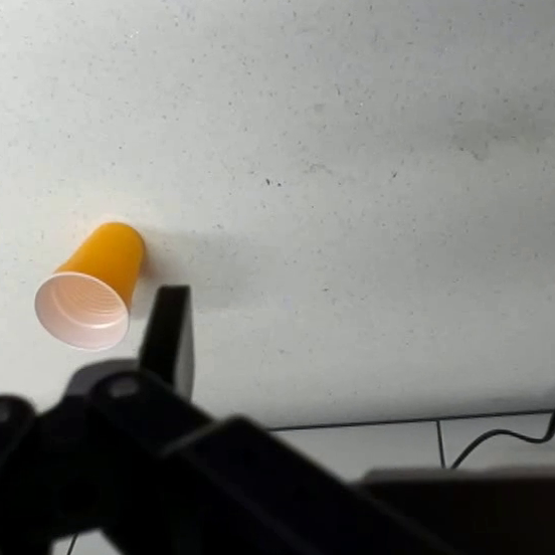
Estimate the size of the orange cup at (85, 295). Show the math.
Physical size: about 12.0 cm
Edges: (74, 346), (100, 226)
Size in the image = sqrt((100 - 74)^2 + (346 - 226)^2) = 123 px
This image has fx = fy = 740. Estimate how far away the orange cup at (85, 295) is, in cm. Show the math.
Depth = focal length * physical size / size in the image = 740 * 12.0 / 123 = 72.2 cm
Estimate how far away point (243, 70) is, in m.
0.643
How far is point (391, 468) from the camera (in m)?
0.804
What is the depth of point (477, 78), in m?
0.619
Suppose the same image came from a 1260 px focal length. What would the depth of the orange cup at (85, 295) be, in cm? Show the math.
Depth = focal length * physical size / size in the image = 1260 * 12.0 / 123 = 122.9 cm
